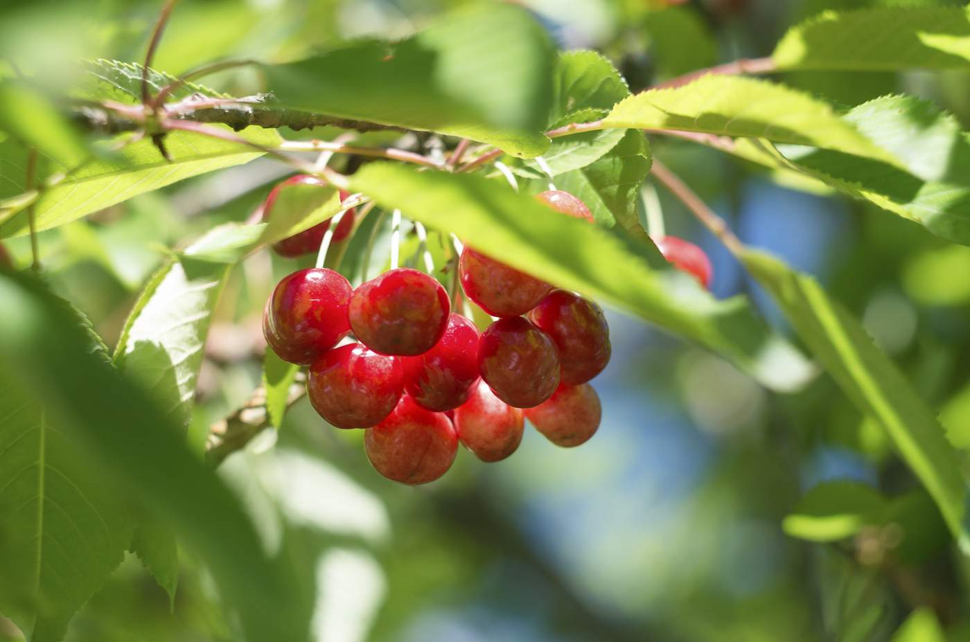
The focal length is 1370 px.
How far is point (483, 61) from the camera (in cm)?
24.7
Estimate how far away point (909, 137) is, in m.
0.293
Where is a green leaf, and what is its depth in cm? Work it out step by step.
Position in the image: (584, 264)
Edge pixels: (366, 167), (809, 365)
Size in pixels = √((809 - 366)² + (365 - 167)²) = 485 px
Physical size ≈ 8.5 cm
Depth = focal length × physical size / size in pixels = 1370 × 8.5 / 485 = 24.0 cm
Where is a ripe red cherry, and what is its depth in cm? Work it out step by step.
Position in the image: (444, 368)
Edge pixels: (422, 406), (470, 322)
Size in pixels = √((470 - 422)² + (406 - 322)²) = 97 px
Physical size ≈ 2.2 cm
Depth = focal length × physical size / size in pixels = 1370 × 2.2 / 97 = 31.1 cm
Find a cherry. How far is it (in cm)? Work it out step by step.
Position in the image: (400, 312)
Edge pixels: (350, 318), (450, 307)
Size in pixels = √((450 - 350)² + (318 - 307)²) = 101 px
Physical size ≈ 2.2 cm
Depth = focal length × physical size / size in pixels = 1370 × 2.2 / 101 = 29.8 cm
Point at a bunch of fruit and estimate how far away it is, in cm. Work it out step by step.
Position in the image: (441, 355)
Edge pixels: (263, 328), (601, 370)
Size in pixels = √((601 - 263)² + (370 - 328)²) = 341 px
Physical size ≈ 7.7 cm
Depth = focal length × physical size / size in pixels = 1370 × 7.7 / 341 = 30.9 cm
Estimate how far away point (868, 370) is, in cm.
31.0
